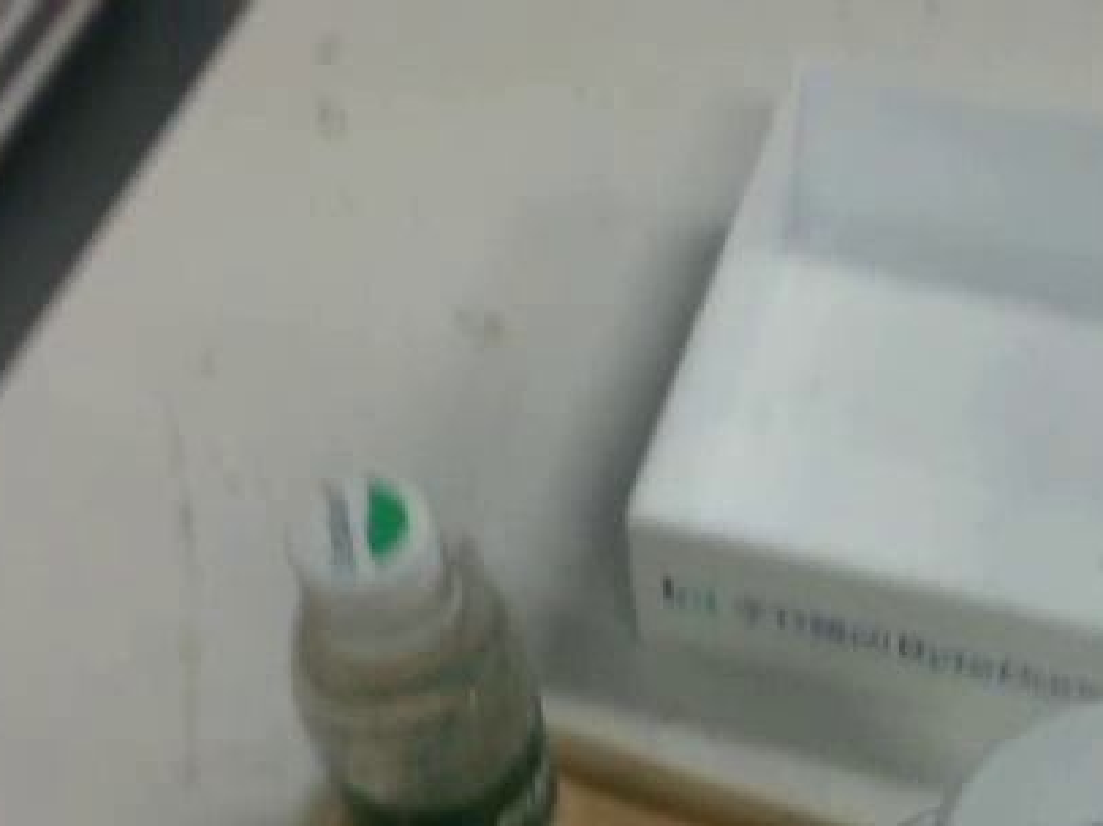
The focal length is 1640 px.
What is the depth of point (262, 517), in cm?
56.3
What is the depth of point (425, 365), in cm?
58.9
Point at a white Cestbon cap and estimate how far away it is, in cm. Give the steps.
Pixel: (365, 550)
Opposite edges: (348, 480), (385, 630)
Span in pixels = √((385 − 348)² + (630 − 480)²) = 154 px
Actual span ≈ 3.4 cm
Depth = focal length × actual span ÷ span in pixels = 1640 × 3.4 ÷ 154 = 36.2 cm
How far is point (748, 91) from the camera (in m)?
0.640
